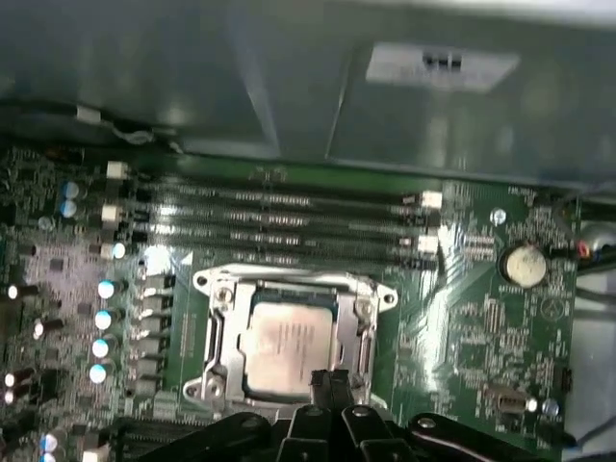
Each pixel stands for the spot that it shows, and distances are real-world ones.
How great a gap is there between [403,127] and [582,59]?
0.06 m

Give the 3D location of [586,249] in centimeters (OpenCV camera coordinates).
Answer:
(13.0, 0.6, 17.5)

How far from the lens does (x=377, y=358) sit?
0.19 metres

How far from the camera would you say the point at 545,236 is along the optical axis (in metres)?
0.20

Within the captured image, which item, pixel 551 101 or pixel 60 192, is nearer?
pixel 551 101

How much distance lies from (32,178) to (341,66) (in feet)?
0.60

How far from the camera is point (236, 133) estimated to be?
162 millimetres

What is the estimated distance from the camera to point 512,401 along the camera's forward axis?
0.597 feet

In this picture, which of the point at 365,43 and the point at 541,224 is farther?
the point at 541,224

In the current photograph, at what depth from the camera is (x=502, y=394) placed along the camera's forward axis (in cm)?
18.5

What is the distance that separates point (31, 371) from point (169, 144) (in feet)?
0.44

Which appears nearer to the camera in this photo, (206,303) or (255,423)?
(255,423)

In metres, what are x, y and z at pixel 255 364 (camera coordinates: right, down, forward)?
(-0.025, 0.063, 0.187)

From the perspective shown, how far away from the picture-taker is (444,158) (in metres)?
0.17

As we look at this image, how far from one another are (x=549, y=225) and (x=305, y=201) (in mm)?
127

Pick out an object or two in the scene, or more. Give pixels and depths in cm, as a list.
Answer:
- green motherboard [472,319]: 19.5 cm
- coin battery [525,263]: 19.0 cm
- cpu [286,343]: 18.6 cm

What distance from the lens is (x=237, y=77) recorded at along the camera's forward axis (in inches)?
4.11

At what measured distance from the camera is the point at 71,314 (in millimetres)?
193
